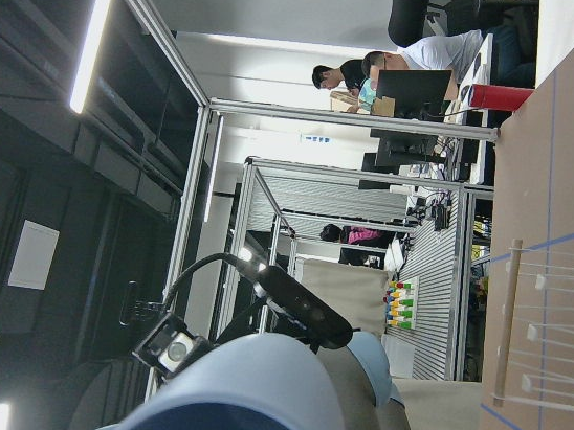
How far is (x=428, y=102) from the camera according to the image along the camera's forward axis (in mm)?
2215

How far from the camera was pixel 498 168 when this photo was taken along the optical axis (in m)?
1.41

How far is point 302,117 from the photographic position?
1.53 meters

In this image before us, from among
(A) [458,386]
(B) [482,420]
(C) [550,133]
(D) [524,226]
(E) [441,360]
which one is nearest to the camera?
(C) [550,133]

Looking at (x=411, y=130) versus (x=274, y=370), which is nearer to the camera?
(x=274, y=370)

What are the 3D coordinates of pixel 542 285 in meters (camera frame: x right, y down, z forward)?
(0.343, 0.094, 0.638)

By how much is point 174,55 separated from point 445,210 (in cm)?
144.5

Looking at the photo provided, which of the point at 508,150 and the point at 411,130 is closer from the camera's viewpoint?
the point at 508,150

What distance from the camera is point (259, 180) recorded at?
7.836 feet

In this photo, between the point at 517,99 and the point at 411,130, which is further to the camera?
the point at 411,130

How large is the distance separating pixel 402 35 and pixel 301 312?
3.01 metres

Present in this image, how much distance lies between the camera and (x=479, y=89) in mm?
1295

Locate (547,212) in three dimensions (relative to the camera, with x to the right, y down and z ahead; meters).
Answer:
(0.562, -0.004, 1.024)

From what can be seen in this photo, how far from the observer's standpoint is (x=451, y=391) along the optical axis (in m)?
1.79

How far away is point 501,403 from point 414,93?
1.73 meters

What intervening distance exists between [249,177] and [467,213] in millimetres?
956

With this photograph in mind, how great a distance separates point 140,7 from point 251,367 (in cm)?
108.5

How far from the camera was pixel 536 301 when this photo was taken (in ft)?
3.36

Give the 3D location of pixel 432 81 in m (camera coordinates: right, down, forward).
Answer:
(0.643, -0.594, 2.114)

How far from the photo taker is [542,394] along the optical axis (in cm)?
94.3

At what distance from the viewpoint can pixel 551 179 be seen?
1018 mm

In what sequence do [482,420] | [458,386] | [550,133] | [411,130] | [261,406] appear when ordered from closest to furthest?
1. [261,406]
2. [550,133]
3. [482,420]
4. [411,130]
5. [458,386]

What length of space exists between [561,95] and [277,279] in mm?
914
